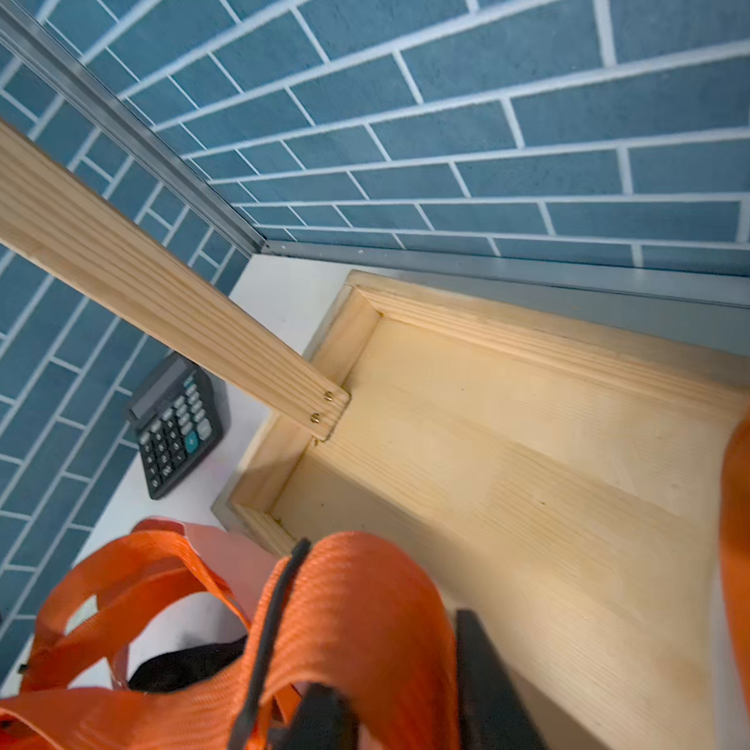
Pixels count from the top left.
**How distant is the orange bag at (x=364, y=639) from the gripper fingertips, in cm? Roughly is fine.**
About 3 cm

